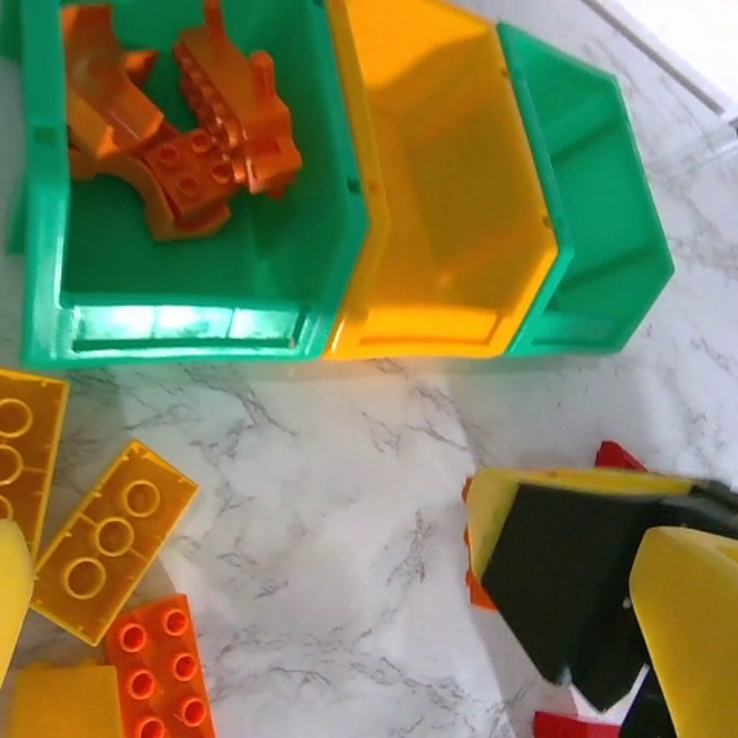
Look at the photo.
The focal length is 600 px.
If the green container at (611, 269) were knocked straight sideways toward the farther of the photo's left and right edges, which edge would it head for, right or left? left
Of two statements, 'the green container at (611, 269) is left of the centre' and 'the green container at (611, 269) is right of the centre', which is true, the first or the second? the second
